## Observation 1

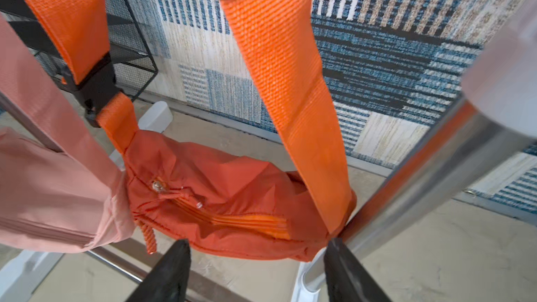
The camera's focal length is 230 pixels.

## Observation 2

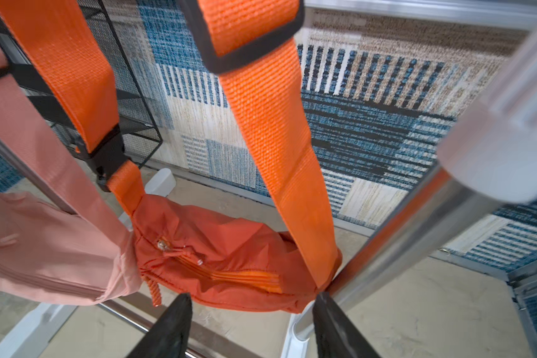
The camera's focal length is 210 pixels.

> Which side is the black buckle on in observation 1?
Left
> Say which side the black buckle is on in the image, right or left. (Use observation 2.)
Left
